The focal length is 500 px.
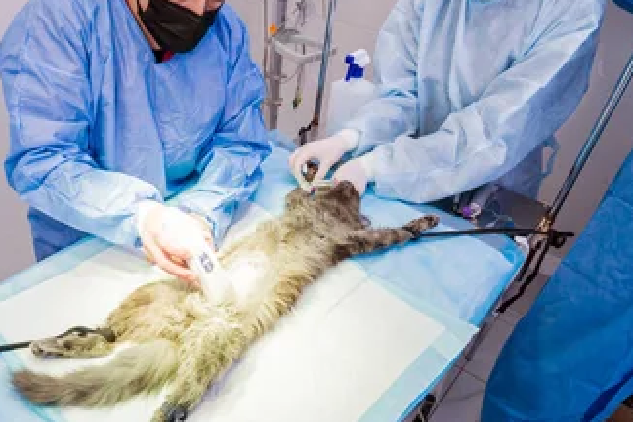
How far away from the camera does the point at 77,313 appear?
119cm

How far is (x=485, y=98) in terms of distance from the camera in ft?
5.23

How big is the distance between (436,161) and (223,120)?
722mm

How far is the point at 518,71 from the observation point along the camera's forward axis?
5.11 feet

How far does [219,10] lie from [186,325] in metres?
0.97

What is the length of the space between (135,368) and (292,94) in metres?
2.79

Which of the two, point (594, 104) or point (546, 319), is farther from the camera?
point (594, 104)

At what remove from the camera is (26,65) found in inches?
48.5

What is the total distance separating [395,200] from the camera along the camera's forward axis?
1.75 meters

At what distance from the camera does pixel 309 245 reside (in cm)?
146

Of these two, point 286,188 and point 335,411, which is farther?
point 286,188

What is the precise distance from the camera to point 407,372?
3.75ft

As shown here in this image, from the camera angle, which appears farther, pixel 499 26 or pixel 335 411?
pixel 499 26

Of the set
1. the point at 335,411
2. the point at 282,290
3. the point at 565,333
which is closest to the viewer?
the point at 335,411

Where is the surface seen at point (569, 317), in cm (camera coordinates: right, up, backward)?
(74, -32, -159)

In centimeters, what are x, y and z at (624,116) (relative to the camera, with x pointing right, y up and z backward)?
(151, 46, -274)

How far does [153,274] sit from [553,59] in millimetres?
1276

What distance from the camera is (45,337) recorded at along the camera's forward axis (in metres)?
1.10

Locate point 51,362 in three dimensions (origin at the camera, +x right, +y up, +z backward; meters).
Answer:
(-0.60, -0.34, -1.05)

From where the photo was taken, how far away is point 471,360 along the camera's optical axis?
9.56ft

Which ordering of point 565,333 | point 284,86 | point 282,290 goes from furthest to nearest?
point 284,86 > point 565,333 > point 282,290

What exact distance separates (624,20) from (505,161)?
147 cm

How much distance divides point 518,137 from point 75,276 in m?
1.35
